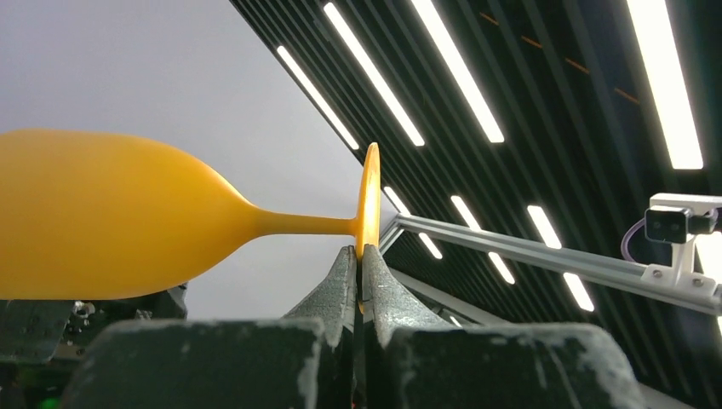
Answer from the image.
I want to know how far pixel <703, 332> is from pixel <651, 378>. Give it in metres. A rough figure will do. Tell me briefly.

About 0.9m.

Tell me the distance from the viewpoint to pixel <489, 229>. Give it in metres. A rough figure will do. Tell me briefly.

About 3.1m.

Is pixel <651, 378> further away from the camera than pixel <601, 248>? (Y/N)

Y

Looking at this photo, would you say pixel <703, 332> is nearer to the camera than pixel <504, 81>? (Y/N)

N

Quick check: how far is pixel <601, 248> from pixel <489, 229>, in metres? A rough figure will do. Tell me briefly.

Just about 0.9m.

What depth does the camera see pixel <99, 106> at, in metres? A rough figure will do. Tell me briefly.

0.7m, roughly.

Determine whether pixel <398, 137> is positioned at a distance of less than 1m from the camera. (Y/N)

N

